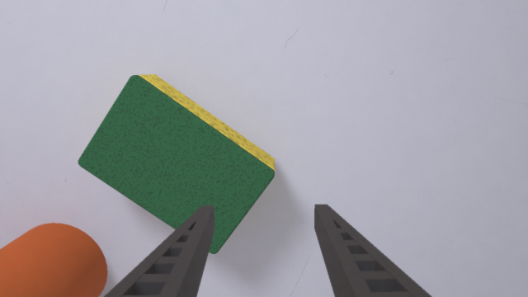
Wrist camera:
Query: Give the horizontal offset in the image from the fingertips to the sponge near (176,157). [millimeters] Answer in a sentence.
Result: Taken left-right from the claw, the sponge near (176,157) is located 50 mm to the left.
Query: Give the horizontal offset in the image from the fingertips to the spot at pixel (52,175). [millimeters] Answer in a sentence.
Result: Taken left-right from the claw, the spot at pixel (52,175) is located 145 mm to the left.
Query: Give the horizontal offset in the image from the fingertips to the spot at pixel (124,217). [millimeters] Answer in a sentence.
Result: Taken left-right from the claw, the spot at pixel (124,217) is located 97 mm to the left.
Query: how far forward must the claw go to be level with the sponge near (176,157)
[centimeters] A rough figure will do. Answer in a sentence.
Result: The approach-axis offset between the TCP and the sponge near (176,157) is 9 cm.
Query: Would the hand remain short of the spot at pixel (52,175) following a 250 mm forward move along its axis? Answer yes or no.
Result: no
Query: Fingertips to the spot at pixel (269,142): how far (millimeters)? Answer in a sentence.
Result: From the end effector fingertips to the spot at pixel (269,142) it is 124 mm.
